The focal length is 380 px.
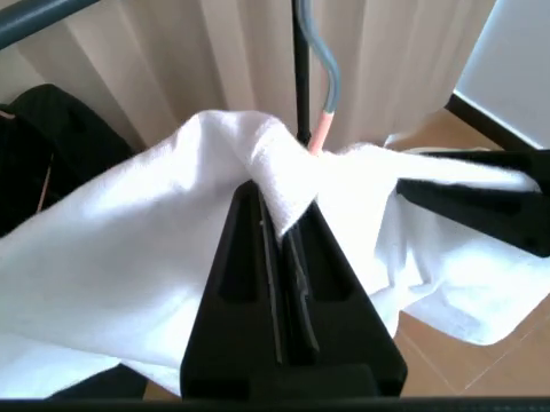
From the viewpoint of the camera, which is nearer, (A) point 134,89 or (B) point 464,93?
(A) point 134,89

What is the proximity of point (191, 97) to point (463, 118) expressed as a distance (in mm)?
1244

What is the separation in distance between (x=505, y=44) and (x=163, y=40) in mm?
1158

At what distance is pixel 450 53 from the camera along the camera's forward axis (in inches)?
50.50

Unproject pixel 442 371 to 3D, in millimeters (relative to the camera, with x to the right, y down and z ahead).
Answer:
(520, 515, 1196)

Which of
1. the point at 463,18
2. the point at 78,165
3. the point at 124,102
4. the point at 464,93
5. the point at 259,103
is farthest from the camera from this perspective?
the point at 464,93

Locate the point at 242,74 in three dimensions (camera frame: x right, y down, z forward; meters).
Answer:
(-0.070, -0.280, 0.786)

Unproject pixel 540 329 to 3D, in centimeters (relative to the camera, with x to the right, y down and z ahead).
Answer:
(82.6, 38.6, 122.7)

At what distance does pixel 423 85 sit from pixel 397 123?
16.2cm

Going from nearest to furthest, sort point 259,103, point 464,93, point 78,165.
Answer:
1. point 78,165
2. point 259,103
3. point 464,93

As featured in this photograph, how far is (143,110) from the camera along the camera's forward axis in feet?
2.277

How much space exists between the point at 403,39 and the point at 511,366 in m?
1.025

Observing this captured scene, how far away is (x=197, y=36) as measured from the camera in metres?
0.645

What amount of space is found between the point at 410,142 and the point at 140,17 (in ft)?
4.181

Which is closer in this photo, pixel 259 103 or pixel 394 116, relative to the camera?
pixel 259 103

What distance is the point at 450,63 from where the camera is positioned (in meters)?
1.342

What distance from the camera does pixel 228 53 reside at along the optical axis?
2.328 ft

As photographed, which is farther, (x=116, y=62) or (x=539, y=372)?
(x=539, y=372)

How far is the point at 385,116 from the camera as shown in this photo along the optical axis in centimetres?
135.5

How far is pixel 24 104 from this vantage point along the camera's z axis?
0.460 metres

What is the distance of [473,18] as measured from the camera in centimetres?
120.0

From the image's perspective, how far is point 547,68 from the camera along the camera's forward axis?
121.4 cm

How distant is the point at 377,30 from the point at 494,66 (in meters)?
0.630
